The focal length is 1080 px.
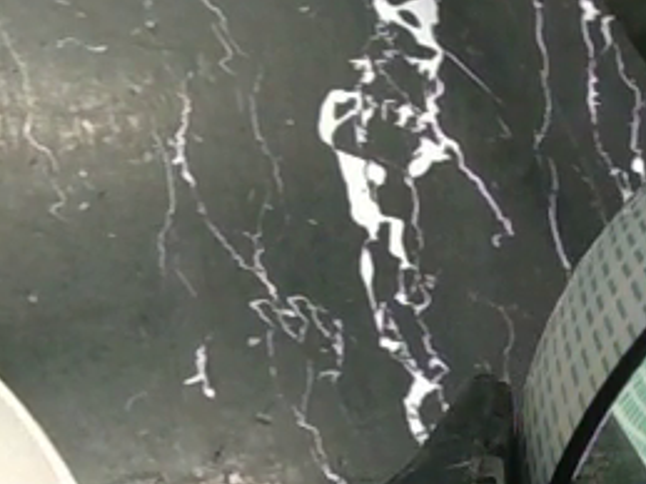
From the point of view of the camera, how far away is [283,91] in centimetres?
36.5

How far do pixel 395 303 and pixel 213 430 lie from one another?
0.258 ft

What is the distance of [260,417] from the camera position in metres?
0.352

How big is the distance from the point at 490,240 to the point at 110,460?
15.9 cm

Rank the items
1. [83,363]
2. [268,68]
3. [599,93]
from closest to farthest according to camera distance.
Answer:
[83,363], [268,68], [599,93]

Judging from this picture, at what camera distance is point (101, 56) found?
1.099 ft

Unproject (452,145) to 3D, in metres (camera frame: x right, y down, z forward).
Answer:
(0.049, -0.035, 0.399)

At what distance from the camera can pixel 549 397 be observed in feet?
0.364

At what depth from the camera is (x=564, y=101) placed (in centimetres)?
43.1

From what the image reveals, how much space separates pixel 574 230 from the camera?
429 mm

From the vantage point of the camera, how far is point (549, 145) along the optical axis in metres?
0.425

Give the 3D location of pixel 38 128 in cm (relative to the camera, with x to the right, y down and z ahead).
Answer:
(-7.6, -3.1, 32.4)

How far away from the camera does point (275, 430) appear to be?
35.4cm

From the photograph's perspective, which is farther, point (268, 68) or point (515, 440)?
point (268, 68)

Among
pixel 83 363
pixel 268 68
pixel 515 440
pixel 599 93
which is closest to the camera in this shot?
pixel 515 440

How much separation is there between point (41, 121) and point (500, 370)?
183mm

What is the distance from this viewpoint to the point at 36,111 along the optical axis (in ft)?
1.066

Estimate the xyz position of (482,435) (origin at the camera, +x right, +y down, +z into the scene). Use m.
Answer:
(0.018, 0.021, 0.116)

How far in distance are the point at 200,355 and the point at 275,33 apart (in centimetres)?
10.7

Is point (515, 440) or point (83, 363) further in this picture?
point (83, 363)

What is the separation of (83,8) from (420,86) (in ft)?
0.392

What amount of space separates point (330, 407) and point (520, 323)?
89 mm
